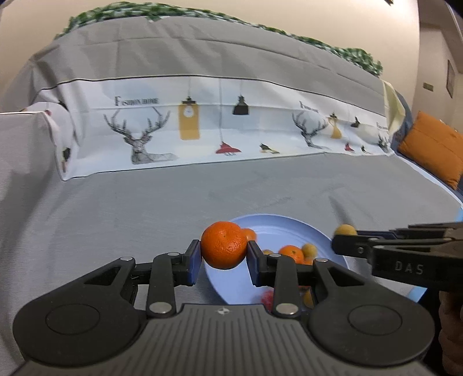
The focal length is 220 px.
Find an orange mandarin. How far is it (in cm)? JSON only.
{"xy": [223, 244], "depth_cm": 13.9}
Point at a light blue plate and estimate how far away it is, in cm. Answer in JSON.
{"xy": [278, 228], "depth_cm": 34.1}
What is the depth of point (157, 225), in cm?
33.3
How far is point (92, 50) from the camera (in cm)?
42.6
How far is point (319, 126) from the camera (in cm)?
78.1
